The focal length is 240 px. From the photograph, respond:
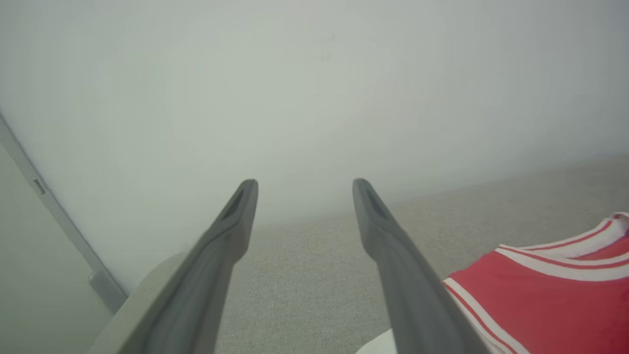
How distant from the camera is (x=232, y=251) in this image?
7.9 centimetres

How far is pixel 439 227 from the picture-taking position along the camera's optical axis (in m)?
0.33

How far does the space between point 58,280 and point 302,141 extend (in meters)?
0.67

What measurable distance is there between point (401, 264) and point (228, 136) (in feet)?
1.67

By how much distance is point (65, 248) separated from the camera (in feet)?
1.88

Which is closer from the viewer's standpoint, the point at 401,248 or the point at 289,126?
the point at 401,248

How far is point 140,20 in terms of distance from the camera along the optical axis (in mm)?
434

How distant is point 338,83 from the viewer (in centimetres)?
48.2

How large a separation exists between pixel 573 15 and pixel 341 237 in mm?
631

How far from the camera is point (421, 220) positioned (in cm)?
35.4

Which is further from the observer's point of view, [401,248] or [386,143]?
[386,143]

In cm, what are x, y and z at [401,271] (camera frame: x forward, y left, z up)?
(6.5, -2.4, -2.7)

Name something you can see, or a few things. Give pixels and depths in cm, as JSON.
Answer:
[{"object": "pale plain wall", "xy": [315, 74], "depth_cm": 47.5}]

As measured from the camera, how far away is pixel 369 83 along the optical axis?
1.583 ft

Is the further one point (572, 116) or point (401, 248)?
point (572, 116)

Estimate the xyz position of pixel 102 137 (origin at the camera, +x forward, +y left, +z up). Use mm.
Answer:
(516, 462, 73)

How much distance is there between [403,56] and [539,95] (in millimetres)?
317

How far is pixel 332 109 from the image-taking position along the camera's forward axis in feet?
1.64
